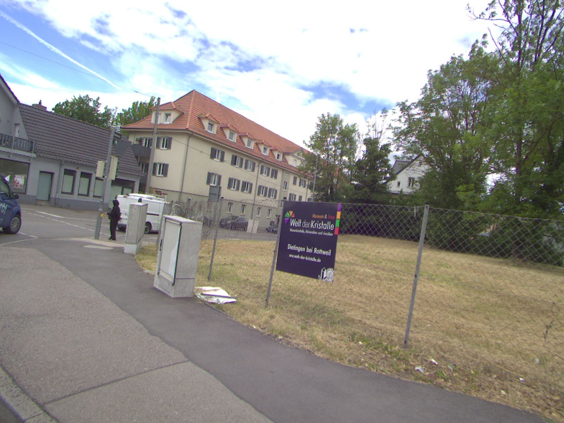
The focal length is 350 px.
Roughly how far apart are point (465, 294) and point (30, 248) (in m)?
9.91

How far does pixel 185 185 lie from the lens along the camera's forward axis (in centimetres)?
3775

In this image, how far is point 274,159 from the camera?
5320cm

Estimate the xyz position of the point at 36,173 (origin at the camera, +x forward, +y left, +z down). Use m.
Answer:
(25.49, 17.75, -2.64)

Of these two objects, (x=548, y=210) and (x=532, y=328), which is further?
(x=548, y=210)

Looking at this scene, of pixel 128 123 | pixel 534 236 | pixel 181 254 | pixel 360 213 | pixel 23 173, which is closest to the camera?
pixel 181 254

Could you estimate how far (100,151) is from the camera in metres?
30.6

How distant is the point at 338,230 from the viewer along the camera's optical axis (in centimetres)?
445

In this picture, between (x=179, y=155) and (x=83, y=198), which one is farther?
(x=179, y=155)

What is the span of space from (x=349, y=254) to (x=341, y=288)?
5238 millimetres

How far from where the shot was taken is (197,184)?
39.2 metres

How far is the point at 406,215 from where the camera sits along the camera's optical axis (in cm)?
3437

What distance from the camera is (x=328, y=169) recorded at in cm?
3131

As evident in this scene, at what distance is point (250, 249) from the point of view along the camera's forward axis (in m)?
12.7

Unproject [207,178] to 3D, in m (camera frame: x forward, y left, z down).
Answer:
(40.50, 8.60, -3.62)

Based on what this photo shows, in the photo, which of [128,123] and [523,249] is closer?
[523,249]

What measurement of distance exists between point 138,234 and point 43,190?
71.2ft

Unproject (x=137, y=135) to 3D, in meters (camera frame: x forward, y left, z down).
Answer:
(40.98, 16.78, -8.47)

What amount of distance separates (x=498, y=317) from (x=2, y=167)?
33.4 metres

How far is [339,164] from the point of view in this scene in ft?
108

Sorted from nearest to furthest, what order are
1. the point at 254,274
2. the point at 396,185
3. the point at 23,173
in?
the point at 254,274 → the point at 23,173 → the point at 396,185

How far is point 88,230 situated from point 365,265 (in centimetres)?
1390

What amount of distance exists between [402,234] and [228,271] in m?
30.1
